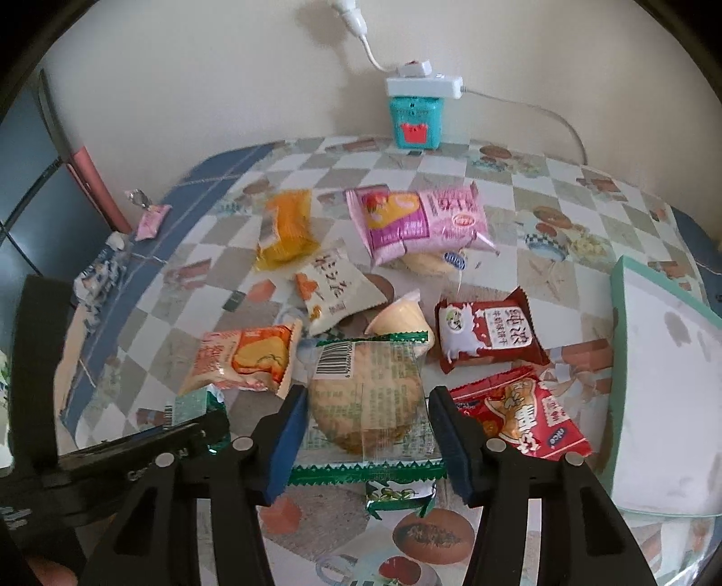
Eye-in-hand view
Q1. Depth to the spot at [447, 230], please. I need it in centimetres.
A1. Approx. 17.9 cm

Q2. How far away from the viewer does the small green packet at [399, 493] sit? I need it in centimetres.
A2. Approx. 13.2 cm

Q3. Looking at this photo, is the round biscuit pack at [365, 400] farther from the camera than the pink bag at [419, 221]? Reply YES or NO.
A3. NO

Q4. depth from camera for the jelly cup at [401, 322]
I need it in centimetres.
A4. Approx. 18.2 cm

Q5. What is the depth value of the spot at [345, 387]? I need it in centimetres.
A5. Approx. 11.4 cm

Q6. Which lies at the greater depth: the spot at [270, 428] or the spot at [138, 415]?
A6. The spot at [138, 415]

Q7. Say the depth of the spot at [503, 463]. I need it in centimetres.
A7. Approx. 6.4 cm

